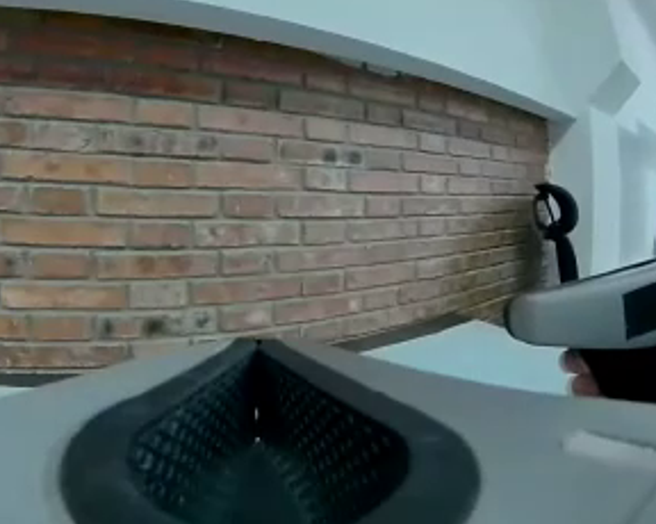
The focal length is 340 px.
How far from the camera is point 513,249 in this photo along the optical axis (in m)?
1.251

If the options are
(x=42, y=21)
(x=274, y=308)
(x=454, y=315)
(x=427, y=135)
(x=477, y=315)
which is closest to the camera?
(x=42, y=21)

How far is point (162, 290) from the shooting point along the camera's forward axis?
603 mm

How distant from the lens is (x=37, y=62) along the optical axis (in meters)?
0.384

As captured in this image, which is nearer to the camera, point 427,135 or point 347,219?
point 347,219

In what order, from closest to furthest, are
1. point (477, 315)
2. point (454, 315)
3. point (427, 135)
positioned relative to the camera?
point (427, 135), point (454, 315), point (477, 315)

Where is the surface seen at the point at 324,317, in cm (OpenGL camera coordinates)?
(-0.6, -12.9, -81.9)

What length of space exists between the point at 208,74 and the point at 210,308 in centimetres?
46.7

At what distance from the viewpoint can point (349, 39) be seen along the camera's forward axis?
1.900 ft

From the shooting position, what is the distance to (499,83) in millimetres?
865

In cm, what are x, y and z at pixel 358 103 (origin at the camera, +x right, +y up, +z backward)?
(8.5, 37.0, -76.7)

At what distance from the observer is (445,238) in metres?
1.014

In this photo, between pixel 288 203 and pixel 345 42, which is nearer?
pixel 345 42

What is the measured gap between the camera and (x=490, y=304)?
1.213 m

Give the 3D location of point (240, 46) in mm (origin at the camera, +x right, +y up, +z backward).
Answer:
(-165, 430, -582)

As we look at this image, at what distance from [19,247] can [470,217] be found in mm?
1153

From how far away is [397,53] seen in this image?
2.140 feet

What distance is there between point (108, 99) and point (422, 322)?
0.939 m

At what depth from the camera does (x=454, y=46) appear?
738 mm

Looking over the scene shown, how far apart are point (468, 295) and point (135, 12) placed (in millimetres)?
1162

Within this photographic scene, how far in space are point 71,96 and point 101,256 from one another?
0.963ft

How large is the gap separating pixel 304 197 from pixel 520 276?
1.001 meters

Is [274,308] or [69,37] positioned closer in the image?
[69,37]
